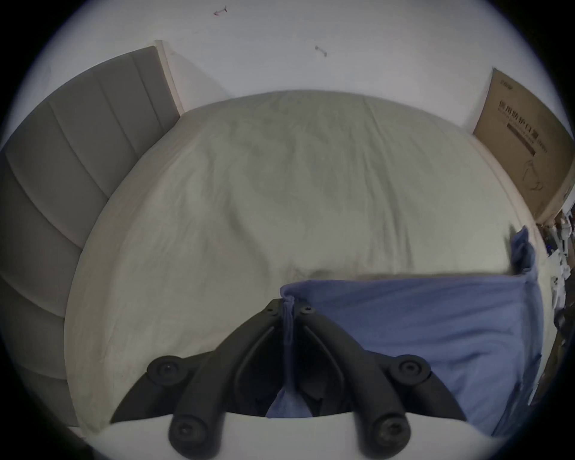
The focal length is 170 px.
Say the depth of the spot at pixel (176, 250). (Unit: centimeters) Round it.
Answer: 17
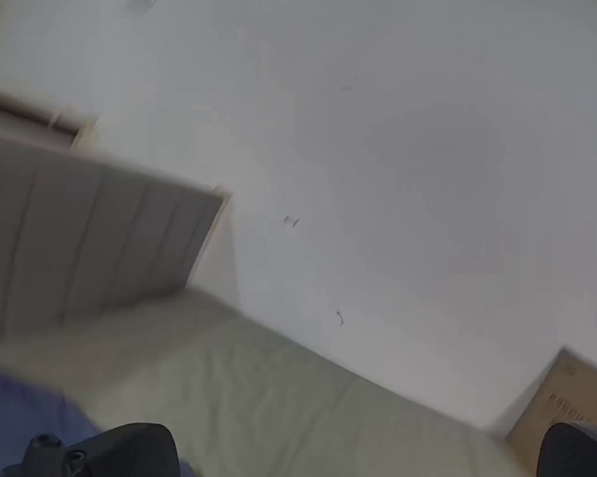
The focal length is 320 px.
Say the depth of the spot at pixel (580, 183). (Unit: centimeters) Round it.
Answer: 97
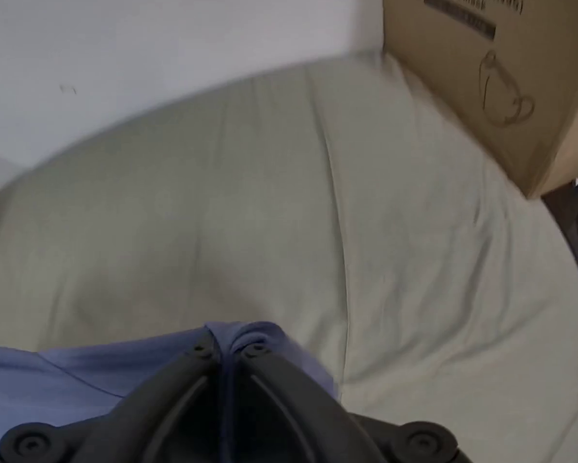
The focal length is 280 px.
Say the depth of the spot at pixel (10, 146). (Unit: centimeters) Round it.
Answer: 55
